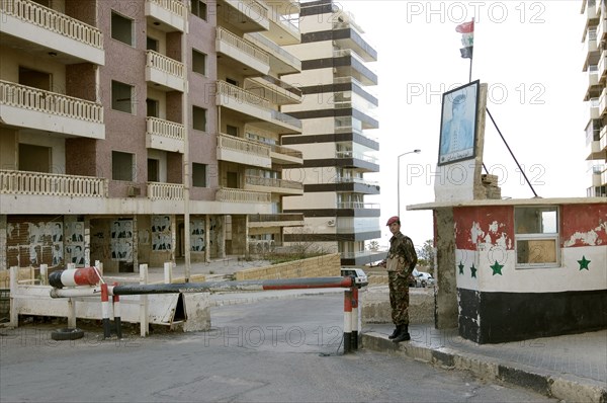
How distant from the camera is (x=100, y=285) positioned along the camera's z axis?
9.18 metres

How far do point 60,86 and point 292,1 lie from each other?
87.5ft

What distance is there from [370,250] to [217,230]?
129ft

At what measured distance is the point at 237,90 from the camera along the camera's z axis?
1399 inches

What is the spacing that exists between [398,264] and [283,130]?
126 ft

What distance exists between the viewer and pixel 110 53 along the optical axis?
24016 mm

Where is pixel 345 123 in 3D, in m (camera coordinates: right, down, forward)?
(4.69, -8.77, 63.75)

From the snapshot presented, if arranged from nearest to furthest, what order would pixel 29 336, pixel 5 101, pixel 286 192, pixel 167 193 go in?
pixel 29 336, pixel 5 101, pixel 167 193, pixel 286 192

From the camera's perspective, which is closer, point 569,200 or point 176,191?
point 569,200

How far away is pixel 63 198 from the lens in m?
20.5

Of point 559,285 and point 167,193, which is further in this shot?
point 167,193

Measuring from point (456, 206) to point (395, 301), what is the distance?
1.56m

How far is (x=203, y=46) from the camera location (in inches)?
1268

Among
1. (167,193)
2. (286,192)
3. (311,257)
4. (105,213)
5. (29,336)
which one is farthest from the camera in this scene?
(286,192)

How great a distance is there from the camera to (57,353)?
26.0ft

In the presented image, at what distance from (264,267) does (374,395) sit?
20.9 m

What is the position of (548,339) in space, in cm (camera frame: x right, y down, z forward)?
(318, 179, 738)

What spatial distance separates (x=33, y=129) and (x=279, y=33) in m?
28.4

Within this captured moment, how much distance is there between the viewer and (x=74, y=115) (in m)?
21.6

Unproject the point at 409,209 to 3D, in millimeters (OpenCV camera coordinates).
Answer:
(1631, 117, 8797)

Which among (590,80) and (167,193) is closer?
(167,193)

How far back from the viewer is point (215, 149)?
3338 cm

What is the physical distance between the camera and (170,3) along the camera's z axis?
2806 centimetres
